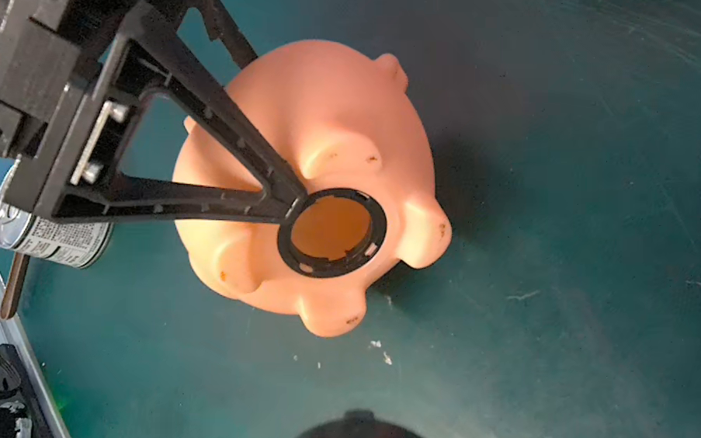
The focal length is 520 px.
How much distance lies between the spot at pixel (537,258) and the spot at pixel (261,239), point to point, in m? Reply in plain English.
Going straight from the spot at pixel (537,258) to the spot at pixel (261,239) covers 0.118 meters.
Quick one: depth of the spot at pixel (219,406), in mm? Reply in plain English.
The spot at pixel (219,406) appears at a camera distance of 309 millimeters.
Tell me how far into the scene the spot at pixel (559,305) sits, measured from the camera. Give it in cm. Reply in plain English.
The spot at pixel (559,305) sits 21.5 centimeters from the camera.
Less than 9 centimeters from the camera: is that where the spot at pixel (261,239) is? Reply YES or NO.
NO.
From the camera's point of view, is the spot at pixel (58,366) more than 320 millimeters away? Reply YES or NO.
YES.
